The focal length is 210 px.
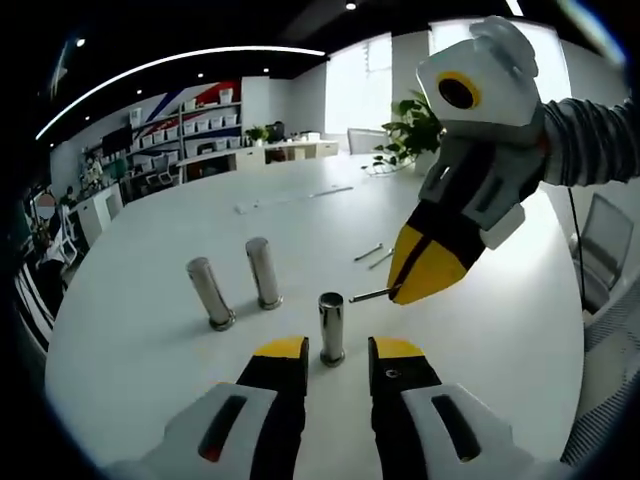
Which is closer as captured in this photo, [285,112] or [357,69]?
[357,69]

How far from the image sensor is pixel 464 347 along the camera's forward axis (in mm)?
140

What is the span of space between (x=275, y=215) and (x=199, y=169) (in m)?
4.744

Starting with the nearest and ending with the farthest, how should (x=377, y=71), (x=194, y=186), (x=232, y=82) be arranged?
(x=194, y=186), (x=377, y=71), (x=232, y=82)

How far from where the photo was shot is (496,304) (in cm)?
17.8

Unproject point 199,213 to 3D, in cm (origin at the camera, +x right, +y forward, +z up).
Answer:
(-30.0, 40.7, 6.9)

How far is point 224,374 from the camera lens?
0.401ft

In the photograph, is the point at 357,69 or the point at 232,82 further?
the point at 232,82

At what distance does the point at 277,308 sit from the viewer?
7.38 inches

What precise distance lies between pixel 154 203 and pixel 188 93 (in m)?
5.277

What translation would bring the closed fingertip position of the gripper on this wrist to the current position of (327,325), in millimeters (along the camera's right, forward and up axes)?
(-7, 1, 12)

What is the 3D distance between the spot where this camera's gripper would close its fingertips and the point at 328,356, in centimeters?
2.9

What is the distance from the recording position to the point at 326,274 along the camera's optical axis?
9.21 inches

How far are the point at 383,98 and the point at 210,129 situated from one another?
376.8 cm

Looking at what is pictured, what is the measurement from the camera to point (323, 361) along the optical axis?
0.459ft

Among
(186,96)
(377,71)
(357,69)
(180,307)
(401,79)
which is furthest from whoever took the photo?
(186,96)

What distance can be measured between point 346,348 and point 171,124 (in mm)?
5611

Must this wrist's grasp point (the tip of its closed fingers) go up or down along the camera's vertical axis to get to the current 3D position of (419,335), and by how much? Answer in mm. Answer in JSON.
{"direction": "down", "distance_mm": 19}

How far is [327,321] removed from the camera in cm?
11.4

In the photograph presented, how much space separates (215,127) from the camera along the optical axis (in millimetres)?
3810

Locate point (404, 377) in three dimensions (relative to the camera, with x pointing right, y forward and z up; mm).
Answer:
(28, 67, -51)

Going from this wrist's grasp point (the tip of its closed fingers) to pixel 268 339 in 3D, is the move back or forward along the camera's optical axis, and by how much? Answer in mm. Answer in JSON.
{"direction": "forward", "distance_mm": 41}

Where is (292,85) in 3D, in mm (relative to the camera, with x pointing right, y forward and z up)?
(-1092, 4479, 4278)

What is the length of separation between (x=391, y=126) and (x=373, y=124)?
2.815 metres

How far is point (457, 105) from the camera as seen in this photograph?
0.297ft

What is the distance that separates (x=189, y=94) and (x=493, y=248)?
598.0 cm

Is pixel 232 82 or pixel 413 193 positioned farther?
pixel 232 82
